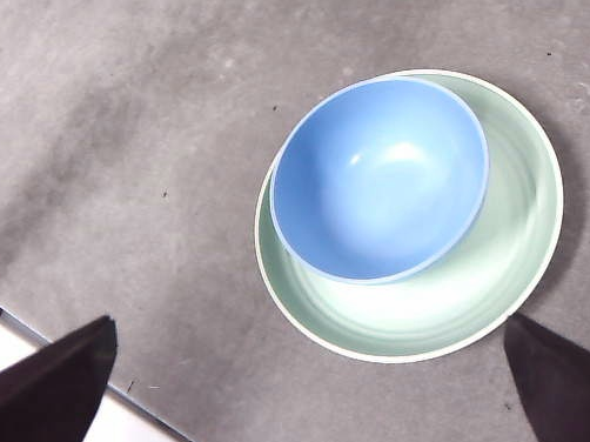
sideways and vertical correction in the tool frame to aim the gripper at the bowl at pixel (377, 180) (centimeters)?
Aligning the claw with the bowl at pixel (377, 180) in the gripper frame takes 4.8 cm right and 4.8 cm down.
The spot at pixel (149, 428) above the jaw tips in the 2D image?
No.
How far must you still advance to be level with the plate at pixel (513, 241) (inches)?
7.3 in forward.
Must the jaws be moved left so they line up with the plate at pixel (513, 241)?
no
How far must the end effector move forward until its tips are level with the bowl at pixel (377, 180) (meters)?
0.253 m ahead.
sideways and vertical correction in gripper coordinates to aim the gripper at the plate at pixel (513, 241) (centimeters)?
Aligning the claw with the plate at pixel (513, 241) in the gripper frame takes 12.2 cm right and 6.5 cm down.
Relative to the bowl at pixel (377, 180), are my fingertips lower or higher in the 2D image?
The fingertips are lower in the 2D image.
